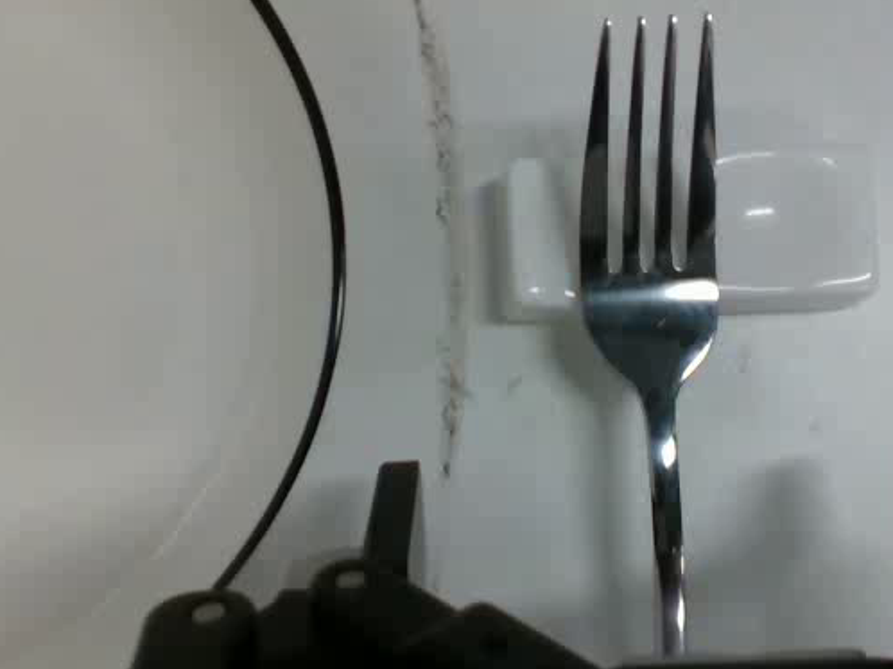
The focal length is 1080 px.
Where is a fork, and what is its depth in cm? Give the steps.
Location: (648, 314)
Endpoints: (592, 337), (714, 334)
Span in the image = √((714 - 592)² + (337 - 334)²) = 122 px
True span ≈ 2.5 cm
Depth = focal length × true span / span in the image = 1080 × 2.5 / 122 = 22.1 cm
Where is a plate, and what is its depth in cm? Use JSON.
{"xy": [126, 219], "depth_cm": 22.5}
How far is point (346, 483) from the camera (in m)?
0.231
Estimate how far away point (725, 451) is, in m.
0.238
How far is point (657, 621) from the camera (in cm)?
22.6
